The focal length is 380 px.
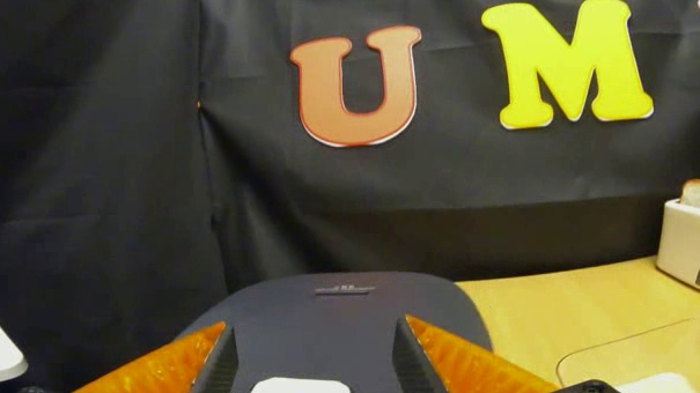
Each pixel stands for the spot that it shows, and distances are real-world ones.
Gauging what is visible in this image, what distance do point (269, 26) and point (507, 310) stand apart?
92.3 cm

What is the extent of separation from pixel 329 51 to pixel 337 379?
802mm

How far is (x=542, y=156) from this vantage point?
658mm

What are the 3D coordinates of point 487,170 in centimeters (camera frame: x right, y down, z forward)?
(27.7, -5.5, 70.1)

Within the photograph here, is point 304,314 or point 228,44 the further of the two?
point 228,44

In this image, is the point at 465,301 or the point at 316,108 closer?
the point at 465,301

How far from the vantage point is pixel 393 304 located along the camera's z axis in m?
0.273

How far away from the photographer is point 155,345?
2.591 feet

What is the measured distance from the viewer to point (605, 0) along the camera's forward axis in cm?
51.6

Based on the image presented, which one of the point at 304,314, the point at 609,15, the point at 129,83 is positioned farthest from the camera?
the point at 129,83

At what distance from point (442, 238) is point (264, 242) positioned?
1.456 feet

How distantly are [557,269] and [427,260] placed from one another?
0.972ft

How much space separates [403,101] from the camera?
747 mm

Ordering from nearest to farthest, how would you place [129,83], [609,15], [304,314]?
[304,314]
[609,15]
[129,83]

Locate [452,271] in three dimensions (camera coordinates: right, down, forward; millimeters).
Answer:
(227, 187, 773)

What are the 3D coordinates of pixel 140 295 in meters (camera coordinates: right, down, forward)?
(-0.515, 0.292, 0.782)

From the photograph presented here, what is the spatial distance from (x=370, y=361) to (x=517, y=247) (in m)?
0.620

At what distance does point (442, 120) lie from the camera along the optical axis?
2.372 feet

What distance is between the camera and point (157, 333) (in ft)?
2.627

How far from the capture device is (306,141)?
821mm

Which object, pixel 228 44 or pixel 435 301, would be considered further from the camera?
pixel 228 44

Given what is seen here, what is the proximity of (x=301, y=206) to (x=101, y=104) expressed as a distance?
57.2 cm

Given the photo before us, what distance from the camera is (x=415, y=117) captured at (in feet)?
2.432
